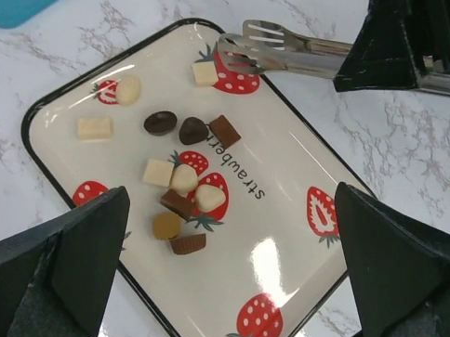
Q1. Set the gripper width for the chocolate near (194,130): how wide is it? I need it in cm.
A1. 3.0cm wide.

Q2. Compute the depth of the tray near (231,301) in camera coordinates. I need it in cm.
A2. About 36.7cm from the camera.

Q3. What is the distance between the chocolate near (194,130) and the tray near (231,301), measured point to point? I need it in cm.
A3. It comes to 18.2cm.

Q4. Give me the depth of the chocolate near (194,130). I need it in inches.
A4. Estimated at 15.6in.

